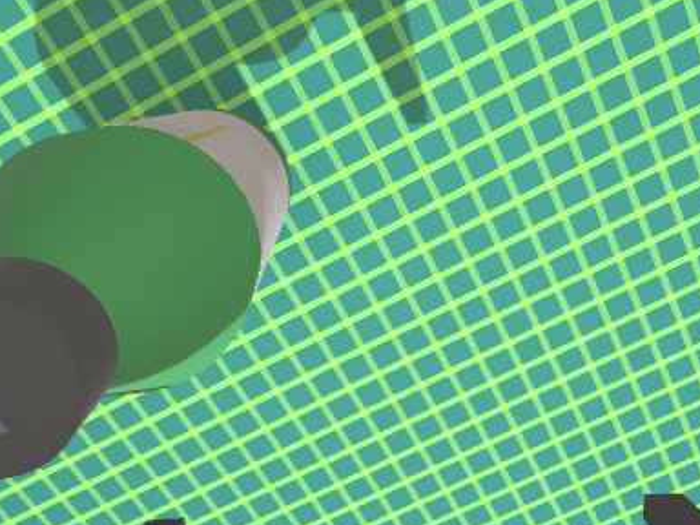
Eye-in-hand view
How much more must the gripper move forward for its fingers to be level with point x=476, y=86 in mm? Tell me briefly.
137mm forward.
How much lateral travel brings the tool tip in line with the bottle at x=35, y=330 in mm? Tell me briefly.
From here, 55mm left.
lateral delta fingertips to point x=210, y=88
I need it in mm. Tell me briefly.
Roughly 69mm left.
